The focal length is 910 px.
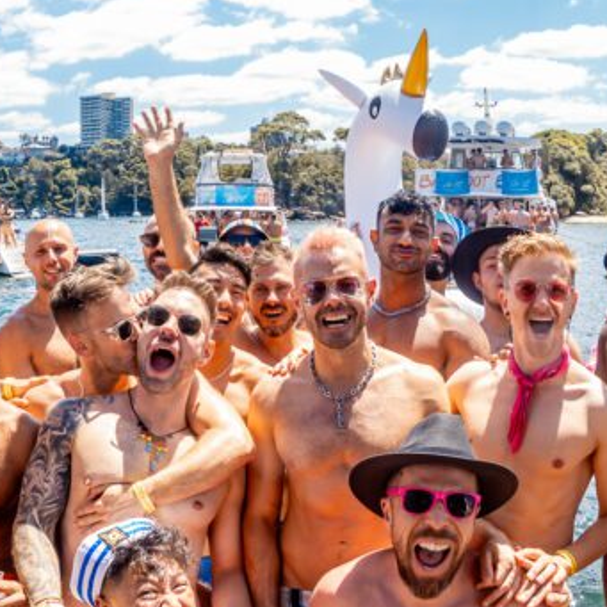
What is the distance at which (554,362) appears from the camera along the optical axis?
334 centimetres

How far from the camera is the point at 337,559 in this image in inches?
129

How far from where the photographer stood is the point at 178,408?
322 centimetres

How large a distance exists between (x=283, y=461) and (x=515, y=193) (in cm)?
4949

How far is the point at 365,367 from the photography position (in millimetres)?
3355

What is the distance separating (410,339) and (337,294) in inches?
53.4

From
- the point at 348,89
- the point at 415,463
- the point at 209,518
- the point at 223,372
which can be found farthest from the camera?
the point at 348,89

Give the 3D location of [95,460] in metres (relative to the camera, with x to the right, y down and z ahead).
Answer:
(-0.71, 0.54, 3.08)

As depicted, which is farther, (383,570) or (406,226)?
(406,226)

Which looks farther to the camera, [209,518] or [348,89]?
[348,89]

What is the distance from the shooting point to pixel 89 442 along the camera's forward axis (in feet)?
10.2

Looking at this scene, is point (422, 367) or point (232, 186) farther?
point (232, 186)

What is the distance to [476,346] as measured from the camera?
4.45m

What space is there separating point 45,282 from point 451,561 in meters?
3.61

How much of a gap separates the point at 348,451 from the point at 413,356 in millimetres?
1300

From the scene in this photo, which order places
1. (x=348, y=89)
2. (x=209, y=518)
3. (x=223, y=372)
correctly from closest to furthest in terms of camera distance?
1. (x=209, y=518)
2. (x=223, y=372)
3. (x=348, y=89)

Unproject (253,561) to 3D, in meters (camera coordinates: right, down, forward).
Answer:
(-0.18, 0.92, 3.20)

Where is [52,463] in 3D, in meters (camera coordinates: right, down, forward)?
(-0.87, 0.56, 3.11)

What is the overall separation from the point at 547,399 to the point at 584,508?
27.7 feet

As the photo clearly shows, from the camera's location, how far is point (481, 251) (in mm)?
5815

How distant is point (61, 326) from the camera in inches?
141

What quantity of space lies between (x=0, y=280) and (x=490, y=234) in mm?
42346

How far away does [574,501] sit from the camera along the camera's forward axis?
3.29m
